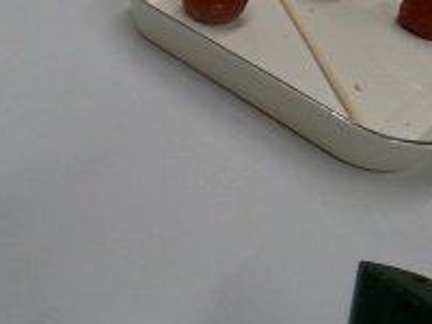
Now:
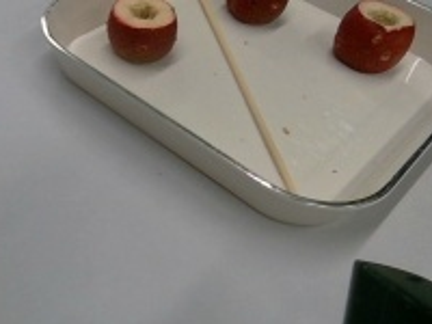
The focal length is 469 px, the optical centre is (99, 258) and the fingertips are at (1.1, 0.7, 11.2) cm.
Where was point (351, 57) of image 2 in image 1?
[417, 23]
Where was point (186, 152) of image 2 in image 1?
[264, 98]
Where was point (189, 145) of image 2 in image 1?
[262, 85]
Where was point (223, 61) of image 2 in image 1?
[291, 25]
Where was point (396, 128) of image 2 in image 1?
out of view
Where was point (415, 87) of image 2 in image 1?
out of view
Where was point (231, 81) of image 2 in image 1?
[301, 42]
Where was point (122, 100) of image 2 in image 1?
[202, 49]
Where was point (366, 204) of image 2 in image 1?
out of view
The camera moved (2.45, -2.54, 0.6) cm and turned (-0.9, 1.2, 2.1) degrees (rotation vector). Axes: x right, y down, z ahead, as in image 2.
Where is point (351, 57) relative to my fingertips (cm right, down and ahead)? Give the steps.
Match in image 1: (417, 23)
Lens distortion: small
Without the rotation = (417, 23) rotated by (0.9, -1.2, -2.1) degrees = (397, 6)
Shift in y = 6 - 57 = -51 px
Pixels from centre = 6 - 258 = -252 px
Depth = (focal length · move down - pixels from centre · move ahead) / shift = (469 · (-2.54) - (-252) · 0.6) / (-51) = (-1191.26 - (-151.2)) / (-51) = -1040.06 / (-51) = 20.4 cm
Right of the camera ≈ 11.1 cm
Down from the camera ≈ -8.8 cm
Offset = (right, down, depth) - fingertips = (11.1, -8.8, 20.4) - (1.1, 0.7, 11.2) = (10.0, -9.5, 9.2) cm
If I closed now, would that point be between the fingertips? no
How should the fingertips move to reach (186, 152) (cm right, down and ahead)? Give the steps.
Match in image 1: (264, 98)
Lens distortion: small
Without the rotation = (264, 98) rotated by (0.9, -1.2, -2.1) degrees = (248, 85)
Shift in y = 85 - 152 = -67 px
Pixels from centre = 85 - 258 = -173 px
Depth = (focal length · move down - pixels from centre · move ahead) / shift = (469 · (-2.54) - (-173) · 0.6) / (-67) = (-1191.26 - (-103.8)) / (-67) = -1087.46 / (-67) = 16.2 cm
Right of the camera = (x - centre x) · depth / focal length = (186 - 99) · 16.2 / 469 = 3.0 cm
Down from the camera = (y - centre y) · depth / focal length = (152 - 258) · 16.2 / 469 = -3.7 cm
Offset = (right, down, depth) - fingertips = (3.0, -3.7, 16.2) - (1.1, 0.7, 11.2) = (1.9, -4.4, 5.0) cm
If I closed now, would that point be between the fingertips? no
